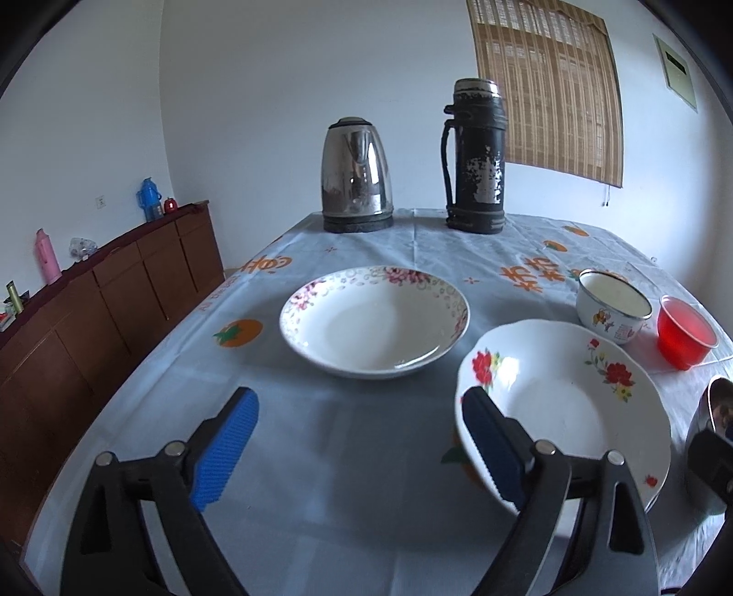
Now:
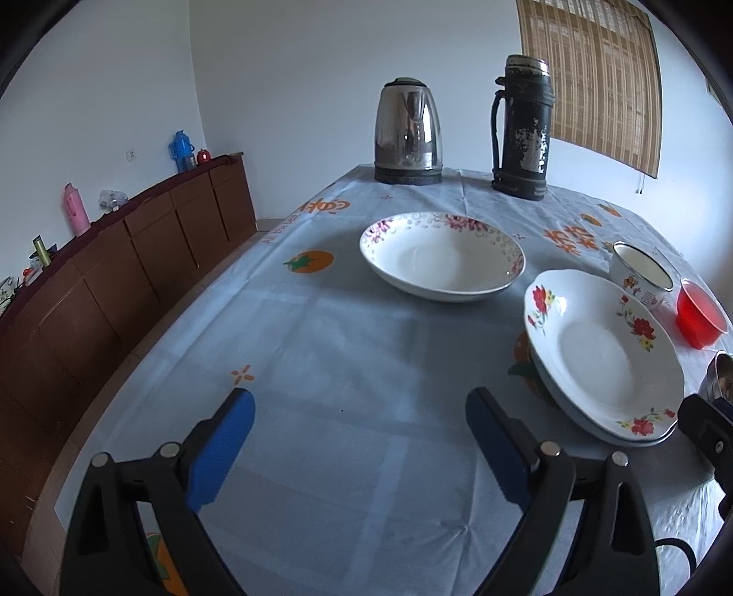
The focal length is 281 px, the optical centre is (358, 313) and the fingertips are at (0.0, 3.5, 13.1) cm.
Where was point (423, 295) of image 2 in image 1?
[343, 375]
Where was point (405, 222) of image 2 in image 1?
[338, 281]
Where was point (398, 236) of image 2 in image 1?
[330, 298]
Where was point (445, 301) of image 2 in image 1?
[369, 380]
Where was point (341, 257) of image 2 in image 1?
[269, 327]
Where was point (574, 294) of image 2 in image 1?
[529, 349]
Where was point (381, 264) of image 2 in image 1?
[304, 336]
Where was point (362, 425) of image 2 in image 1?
[270, 524]
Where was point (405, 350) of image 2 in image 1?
[320, 440]
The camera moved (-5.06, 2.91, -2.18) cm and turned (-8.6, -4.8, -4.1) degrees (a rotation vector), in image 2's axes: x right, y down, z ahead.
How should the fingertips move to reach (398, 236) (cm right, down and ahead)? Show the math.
Match in image 1: (330, 298)
Lens distortion: small
Corrected for the turn = (330, 298) rotated by (8.6, 4.8, 4.1) degrees = (356, 254)
Parallax in x = 356 - 398 = -42 px
Pixels from centre = 356 - 358 = -2 px
Depth = (focal length × move right - pixels from centre × move ahead) / parallax = (281 × (-5.06) - (-2) × (-2.18)) / (-42) = (-1421.86 - 4.36) / (-42) = -1426.22 / (-42) = 34.0 cm
Right of the camera ≈ 5.1 cm
Down from the camera ≈ -9.7 cm
Offset = (right, down, depth) - fingertips = (5.1, -9.7, 34.0) - (0.0, 3.5, 13.1) = (5.1, -13.2, 20.9) cm
Between the fingers? no
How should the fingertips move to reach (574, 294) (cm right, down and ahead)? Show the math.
Match in image 1: (529, 349)
Lens distortion: too large to triangulate
Depth ≈ 20.1 cm
Right of the camera ≈ 19.8 cm
Down from the camera ≈ -1.8 cm
Offset = (right, down, depth) - fingertips = (19.8, -1.8, 20.1) - (0.0, 3.5, 13.1) = (19.8, -5.3, 7.0) cm
Between the fingers? no
